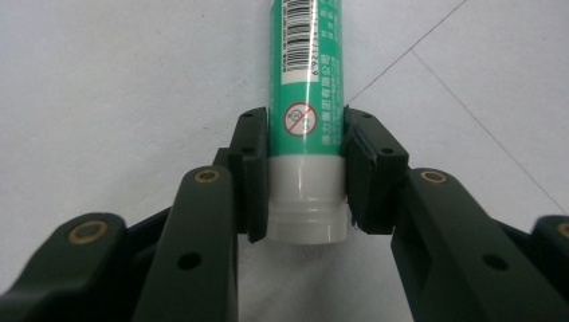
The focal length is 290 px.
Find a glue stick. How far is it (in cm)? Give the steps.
Pixel: (306, 193)
Edges: (269, 122), (342, 122)
Apparent span = 342 - 269 = 73 px
Actual span ~ 2.1 cm
Distance from the camera = focal length * actual span / apparent span = 290 * 2.1 / 73 = 8.3 cm
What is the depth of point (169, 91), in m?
0.11
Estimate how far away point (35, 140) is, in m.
0.11
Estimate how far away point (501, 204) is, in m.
0.11
